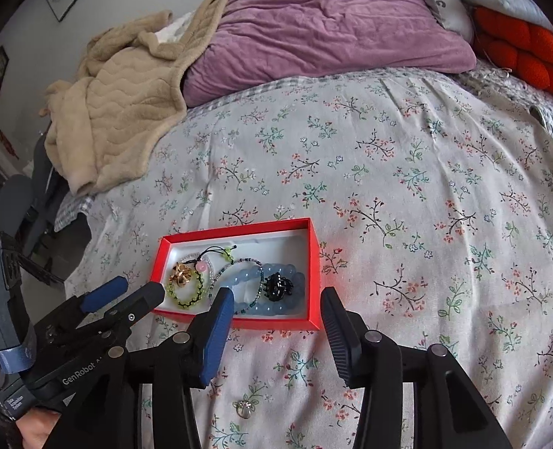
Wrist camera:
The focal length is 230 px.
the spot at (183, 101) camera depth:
0.543 metres
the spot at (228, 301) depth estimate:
0.106 metres
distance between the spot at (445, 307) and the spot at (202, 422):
0.270 metres
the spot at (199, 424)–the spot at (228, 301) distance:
0.192 metres
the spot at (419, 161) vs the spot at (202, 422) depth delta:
0.087 metres
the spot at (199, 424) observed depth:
0.164 metres
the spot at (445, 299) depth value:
0.163 metres
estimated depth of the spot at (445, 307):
0.160 metres
